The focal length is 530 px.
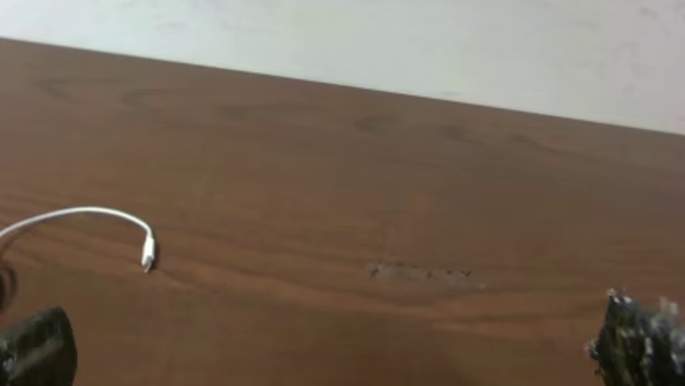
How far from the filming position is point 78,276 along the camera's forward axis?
12.55 inches

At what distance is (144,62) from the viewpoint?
591mm

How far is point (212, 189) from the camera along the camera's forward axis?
410 mm

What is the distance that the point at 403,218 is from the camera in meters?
0.414

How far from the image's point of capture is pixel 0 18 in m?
0.584

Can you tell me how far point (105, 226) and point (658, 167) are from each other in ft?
1.724

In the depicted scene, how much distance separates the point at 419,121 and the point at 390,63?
8.6 centimetres

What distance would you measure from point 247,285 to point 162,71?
34.2 cm

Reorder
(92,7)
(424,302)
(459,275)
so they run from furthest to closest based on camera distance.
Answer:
(92,7)
(459,275)
(424,302)

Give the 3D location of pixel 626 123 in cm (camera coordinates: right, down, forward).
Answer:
(33.4, -8.2, 62.3)

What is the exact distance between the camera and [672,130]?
2.049 ft

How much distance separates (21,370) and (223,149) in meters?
0.394

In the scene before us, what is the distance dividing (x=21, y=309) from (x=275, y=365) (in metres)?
0.148

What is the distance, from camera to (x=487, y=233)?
41.3 cm

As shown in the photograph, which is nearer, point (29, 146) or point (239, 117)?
point (29, 146)

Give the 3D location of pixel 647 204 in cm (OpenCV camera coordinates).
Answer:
(27.4, 1.0, 48.0)

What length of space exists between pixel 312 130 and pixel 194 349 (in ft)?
0.900

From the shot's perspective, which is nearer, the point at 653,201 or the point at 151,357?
the point at 151,357

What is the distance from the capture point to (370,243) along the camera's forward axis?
384 millimetres

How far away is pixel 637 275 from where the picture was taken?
39.4 cm

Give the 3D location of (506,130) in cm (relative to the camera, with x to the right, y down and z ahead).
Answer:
(17.7, -6.9, 57.2)

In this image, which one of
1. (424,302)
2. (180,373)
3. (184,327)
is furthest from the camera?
(424,302)

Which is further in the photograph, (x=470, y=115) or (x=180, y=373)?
(x=470, y=115)
